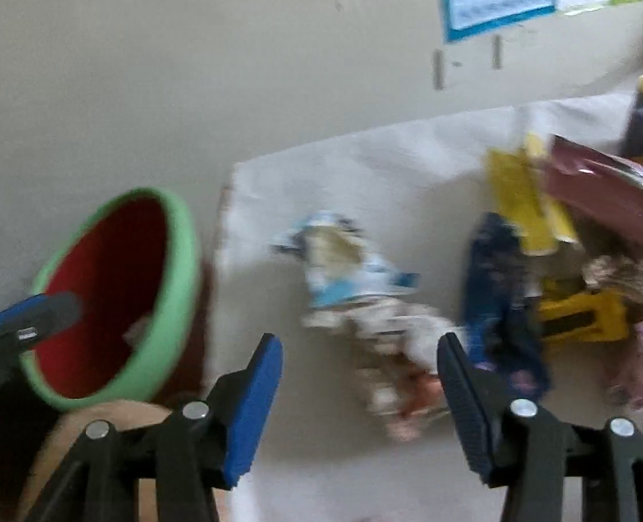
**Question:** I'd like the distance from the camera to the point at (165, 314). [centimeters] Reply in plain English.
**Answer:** From the lens, the point at (165, 314) is about 24.1 cm away.

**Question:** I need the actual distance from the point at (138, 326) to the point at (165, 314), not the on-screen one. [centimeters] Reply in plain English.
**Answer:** The vector from the point at (138, 326) to the point at (165, 314) has a length of 23.0 cm.

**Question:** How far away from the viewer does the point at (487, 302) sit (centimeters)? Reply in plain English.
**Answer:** From where the picture was taken, the point at (487, 302) is about 17.6 cm away.

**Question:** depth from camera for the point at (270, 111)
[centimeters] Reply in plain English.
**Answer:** In this image, the depth of the point at (270, 111) is roughly 47.4 cm.

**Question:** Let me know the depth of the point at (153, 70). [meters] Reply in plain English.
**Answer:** The camera is separated from the point at (153, 70) by 0.350 m.

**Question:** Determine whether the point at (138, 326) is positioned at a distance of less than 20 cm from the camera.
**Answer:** no

